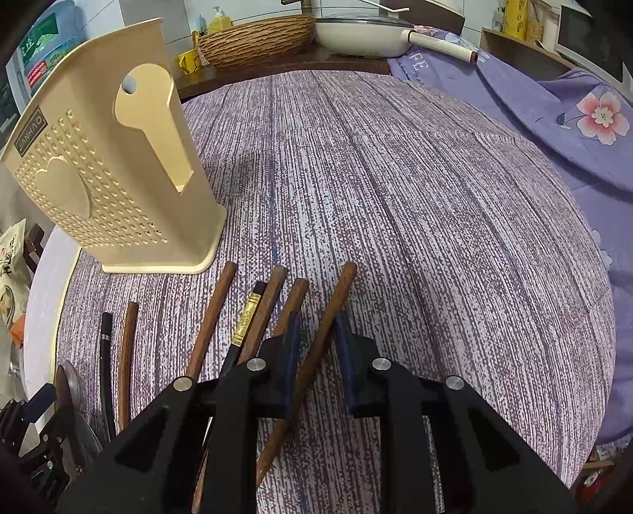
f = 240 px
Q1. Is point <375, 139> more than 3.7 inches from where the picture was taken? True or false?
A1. True

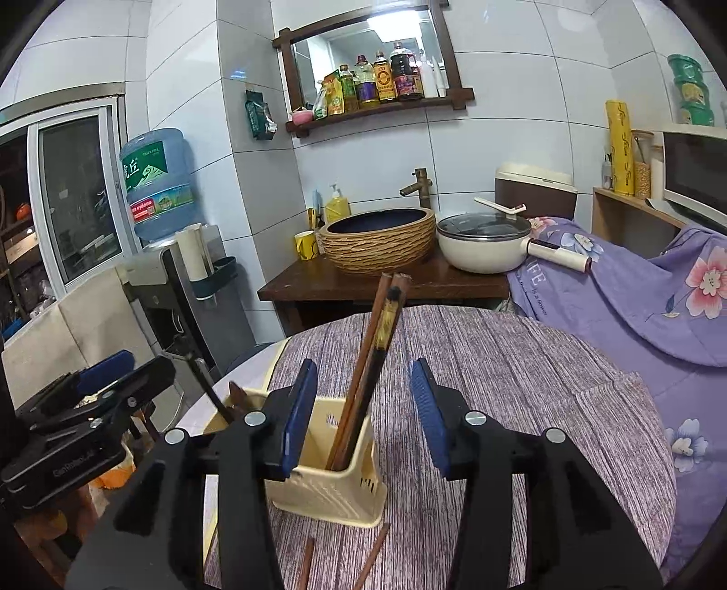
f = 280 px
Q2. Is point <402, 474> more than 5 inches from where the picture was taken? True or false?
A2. True

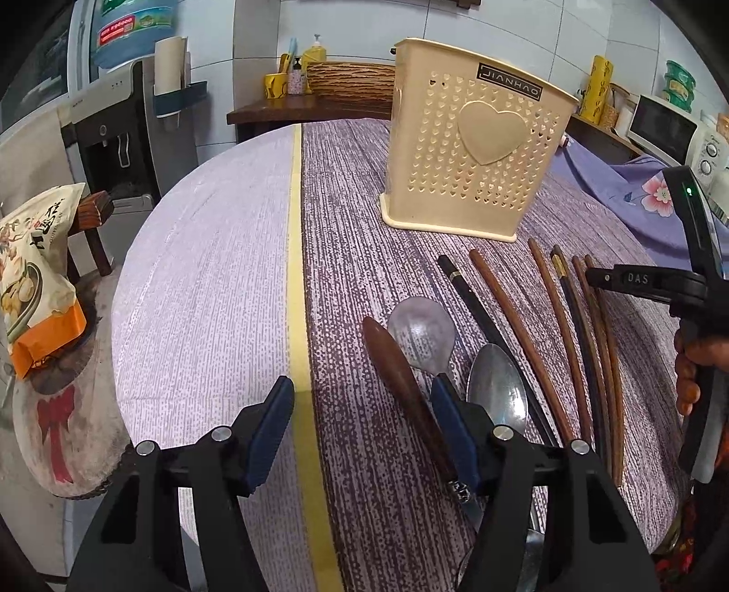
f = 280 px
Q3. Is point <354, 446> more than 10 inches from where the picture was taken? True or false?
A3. False

